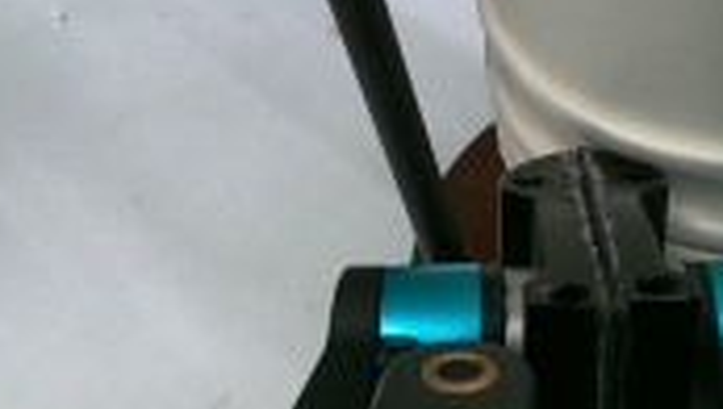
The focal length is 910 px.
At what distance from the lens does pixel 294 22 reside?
23.5cm

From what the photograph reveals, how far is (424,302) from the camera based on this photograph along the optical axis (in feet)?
0.277

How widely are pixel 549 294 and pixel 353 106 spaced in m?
0.134

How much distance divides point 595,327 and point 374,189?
116 mm

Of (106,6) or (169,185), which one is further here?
(106,6)

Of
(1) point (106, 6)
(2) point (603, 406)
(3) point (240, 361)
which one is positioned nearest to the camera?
(2) point (603, 406)

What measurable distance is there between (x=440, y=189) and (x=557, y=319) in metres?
0.052

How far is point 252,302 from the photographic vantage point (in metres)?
0.178

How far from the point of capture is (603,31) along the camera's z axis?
8.9 centimetres

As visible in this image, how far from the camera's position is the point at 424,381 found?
0.224ft

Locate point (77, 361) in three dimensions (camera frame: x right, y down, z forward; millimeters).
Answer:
(-53, 30, 180)

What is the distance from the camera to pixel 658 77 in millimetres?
87

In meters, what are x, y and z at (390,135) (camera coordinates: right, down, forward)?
(0.004, -0.009, 0.120)

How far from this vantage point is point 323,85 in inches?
8.48

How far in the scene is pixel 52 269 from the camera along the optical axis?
198 millimetres

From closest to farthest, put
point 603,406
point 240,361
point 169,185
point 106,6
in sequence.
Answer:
point 603,406, point 240,361, point 169,185, point 106,6

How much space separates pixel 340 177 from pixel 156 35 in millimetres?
79

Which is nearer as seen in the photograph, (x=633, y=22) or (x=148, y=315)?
(x=633, y=22)

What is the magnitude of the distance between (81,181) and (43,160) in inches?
0.57

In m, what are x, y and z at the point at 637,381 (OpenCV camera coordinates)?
(0.024, 0.016, 0.076)

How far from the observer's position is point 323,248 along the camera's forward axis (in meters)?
0.183
